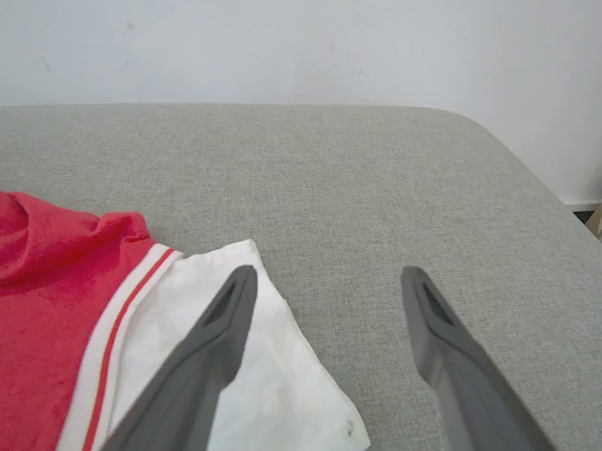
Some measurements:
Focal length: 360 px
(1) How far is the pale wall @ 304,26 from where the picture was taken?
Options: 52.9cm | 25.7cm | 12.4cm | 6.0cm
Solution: 52.9cm
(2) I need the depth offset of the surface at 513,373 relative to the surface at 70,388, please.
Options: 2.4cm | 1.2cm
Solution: 2.4cm
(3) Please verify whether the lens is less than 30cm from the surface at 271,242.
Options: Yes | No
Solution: Yes
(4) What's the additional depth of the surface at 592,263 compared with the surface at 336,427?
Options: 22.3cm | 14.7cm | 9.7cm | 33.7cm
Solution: 9.7cm
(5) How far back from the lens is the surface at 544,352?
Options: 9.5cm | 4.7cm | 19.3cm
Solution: 19.3cm
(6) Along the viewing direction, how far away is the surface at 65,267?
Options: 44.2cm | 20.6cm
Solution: 20.6cm
